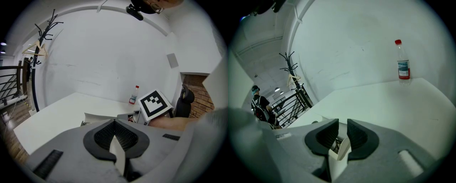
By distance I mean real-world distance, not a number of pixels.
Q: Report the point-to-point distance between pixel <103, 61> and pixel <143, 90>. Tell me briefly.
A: Close to 60.3 cm.
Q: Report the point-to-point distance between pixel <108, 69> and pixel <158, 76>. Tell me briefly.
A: Close to 70.7 cm.
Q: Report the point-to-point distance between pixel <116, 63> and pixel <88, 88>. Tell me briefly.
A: Close to 41.2 cm.
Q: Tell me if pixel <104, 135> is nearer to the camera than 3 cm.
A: No.
